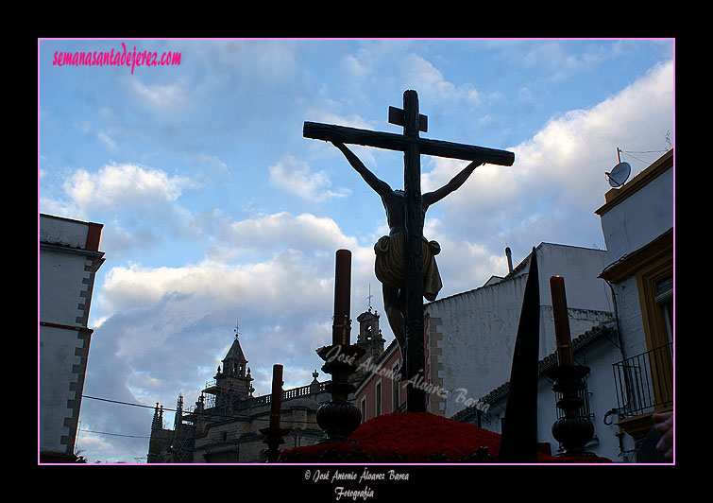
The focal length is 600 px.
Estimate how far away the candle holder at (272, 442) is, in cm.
505.9
